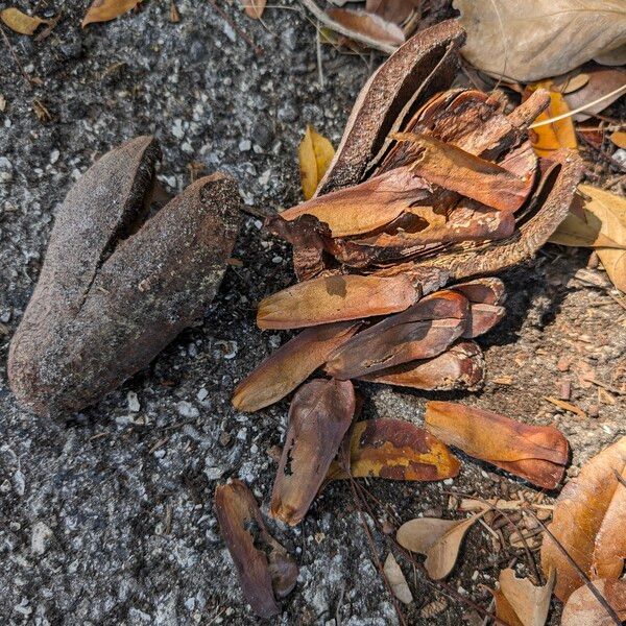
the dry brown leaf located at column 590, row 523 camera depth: 29.0 cm
